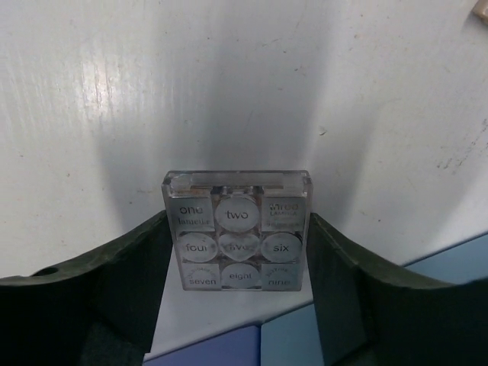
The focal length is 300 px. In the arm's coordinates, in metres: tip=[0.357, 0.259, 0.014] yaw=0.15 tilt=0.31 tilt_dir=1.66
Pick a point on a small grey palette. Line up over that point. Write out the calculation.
Small grey palette: at (239, 223)
Spot straight below the gripper: (238, 219)
Gap right in the picture: about 0.001 m
Gap up in the picture: about 0.008 m
Picture right, in the arm's axes = (cos(yaw), sin(yaw)) = (cos(0.15), sin(0.15)) = (0.989, 0.149)
Picture up, in the arm's axes = (-sin(yaw), cos(yaw)) = (-0.149, 0.989)
Move = gap right * picture right + gap up * picture up = 0.001 * (0.989, 0.149) + 0.008 * (-0.149, 0.989) = (0.000, 0.008) m
Target = tip + move = (0.357, 0.259) + (0.000, 0.008) = (0.357, 0.267) m
Length of the move = sqrt(0.000^2 + 0.008^2) = 0.008 m
Lined up to begin with (within 0.02 m)? 0.008 < 0.02, so yes
